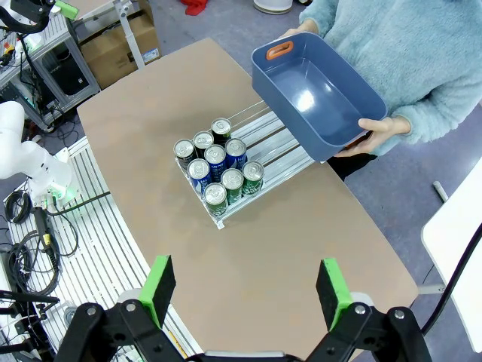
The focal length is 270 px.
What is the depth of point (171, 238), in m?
0.711
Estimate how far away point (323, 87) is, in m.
0.606
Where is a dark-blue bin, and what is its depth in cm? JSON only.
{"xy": [313, 90], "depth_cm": 60.7}
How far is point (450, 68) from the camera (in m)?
0.399
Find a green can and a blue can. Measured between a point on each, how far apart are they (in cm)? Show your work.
Green can: at (215, 192), depth: about 60.7 cm
Blue can: at (198, 169), depth: about 62.6 cm
Gap in the image plane: about 6.8 cm
Depth gap = 62.6 - 60.7 = 1.9 cm
Straight-line distance = sqrt(gap in the image plane^2 + depth gap^2) = sqrt(6.8^2 + 1.9^2) = 7.1 cm
